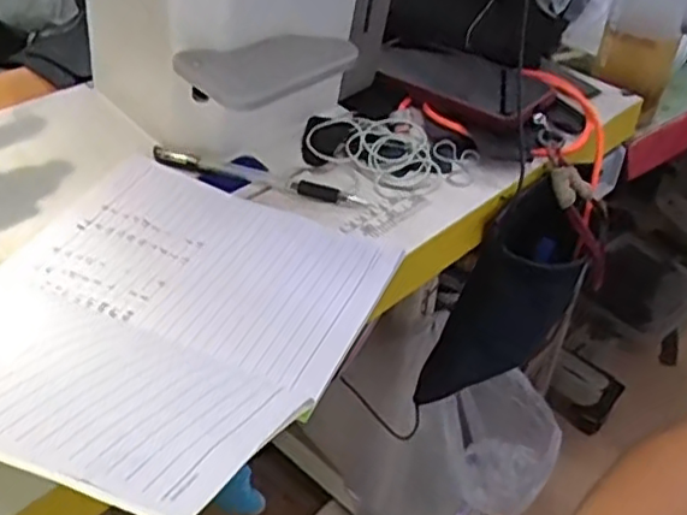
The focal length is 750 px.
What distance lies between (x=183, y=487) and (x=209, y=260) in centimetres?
20.1

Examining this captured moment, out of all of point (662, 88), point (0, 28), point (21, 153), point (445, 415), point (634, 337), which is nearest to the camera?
point (21, 153)

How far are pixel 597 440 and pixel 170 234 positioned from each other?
971mm

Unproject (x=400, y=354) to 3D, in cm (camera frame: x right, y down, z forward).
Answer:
(6.1, 10.4, 80.0)

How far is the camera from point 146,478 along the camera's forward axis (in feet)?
0.934

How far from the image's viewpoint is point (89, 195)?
49.9cm

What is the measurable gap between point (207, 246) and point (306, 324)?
0.091 m

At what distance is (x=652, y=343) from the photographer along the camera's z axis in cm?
132.6

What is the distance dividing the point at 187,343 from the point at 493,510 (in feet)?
1.701

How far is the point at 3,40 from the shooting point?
2.078 feet

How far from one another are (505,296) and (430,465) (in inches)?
15.36

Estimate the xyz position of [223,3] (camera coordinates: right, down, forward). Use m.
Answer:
(-0.075, -0.159, 0.468)

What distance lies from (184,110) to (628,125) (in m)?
0.411

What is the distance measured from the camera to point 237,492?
2.123 feet

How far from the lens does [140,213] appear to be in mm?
490

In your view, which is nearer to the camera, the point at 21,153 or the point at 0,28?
the point at 21,153

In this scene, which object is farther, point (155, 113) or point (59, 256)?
point (155, 113)

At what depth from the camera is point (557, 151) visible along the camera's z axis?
57.0 centimetres

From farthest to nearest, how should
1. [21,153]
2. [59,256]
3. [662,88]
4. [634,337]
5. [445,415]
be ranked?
[634,337] > [445,415] > [662,88] > [21,153] > [59,256]

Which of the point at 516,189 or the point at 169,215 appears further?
the point at 516,189

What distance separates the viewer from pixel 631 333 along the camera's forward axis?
129.7cm

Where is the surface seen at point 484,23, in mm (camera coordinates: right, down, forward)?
(137, -228, 722)

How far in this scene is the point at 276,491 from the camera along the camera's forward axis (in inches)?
45.94
